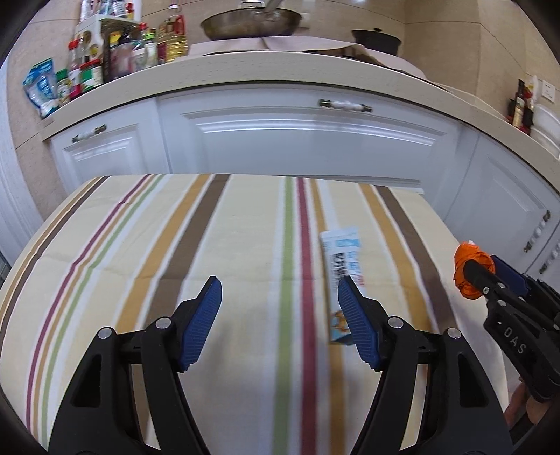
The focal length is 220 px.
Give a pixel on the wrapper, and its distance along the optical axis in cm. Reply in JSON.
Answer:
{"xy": [341, 265], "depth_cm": 19.3}

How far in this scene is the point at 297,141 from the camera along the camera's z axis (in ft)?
1.45

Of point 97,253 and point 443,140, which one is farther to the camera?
point 443,140

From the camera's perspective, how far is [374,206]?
309 millimetres

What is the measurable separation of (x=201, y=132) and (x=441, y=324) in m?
0.51

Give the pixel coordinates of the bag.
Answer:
(467, 257)

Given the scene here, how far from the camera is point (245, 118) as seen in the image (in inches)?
15.74

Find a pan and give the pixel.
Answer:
(250, 21)

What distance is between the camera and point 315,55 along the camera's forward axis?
0.994 ft

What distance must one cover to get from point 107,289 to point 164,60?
2.289ft

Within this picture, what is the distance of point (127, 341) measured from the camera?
0.06 m

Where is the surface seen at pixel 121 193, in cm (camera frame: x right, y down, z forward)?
(-29.9, -6.1, 32.2)

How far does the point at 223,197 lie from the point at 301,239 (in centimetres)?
13.8

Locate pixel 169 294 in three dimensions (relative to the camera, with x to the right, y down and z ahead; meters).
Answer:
(-0.110, 0.067, 0.185)

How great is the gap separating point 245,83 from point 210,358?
16.86 inches

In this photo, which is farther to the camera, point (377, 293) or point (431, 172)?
point (431, 172)

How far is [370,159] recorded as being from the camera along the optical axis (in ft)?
1.59

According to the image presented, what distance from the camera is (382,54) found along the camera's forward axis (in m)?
0.44

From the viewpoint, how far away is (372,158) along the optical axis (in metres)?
0.48

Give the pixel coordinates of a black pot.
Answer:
(376,38)

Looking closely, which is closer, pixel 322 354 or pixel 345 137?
pixel 322 354
